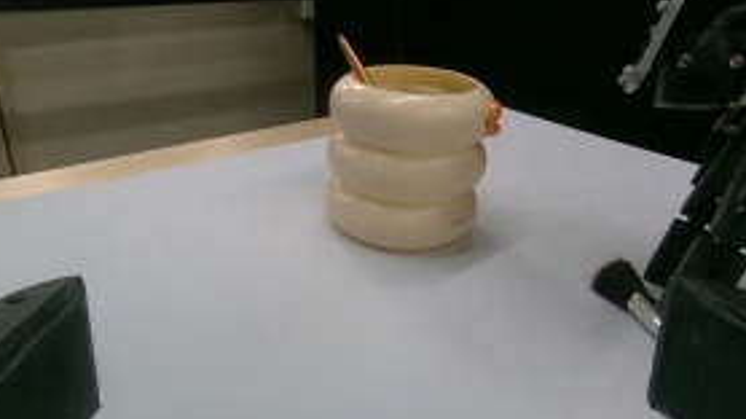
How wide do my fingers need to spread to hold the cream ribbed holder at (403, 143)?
approximately 95 millimetres
